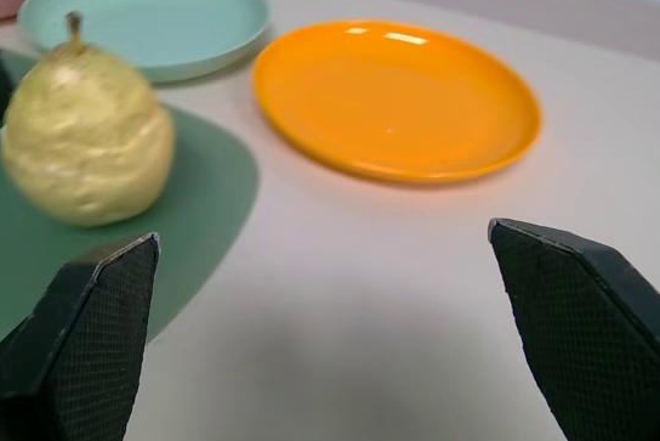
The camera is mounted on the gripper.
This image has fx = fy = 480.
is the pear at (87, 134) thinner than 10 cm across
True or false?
true
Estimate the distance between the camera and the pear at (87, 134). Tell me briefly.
Estimated at 19.0 cm.
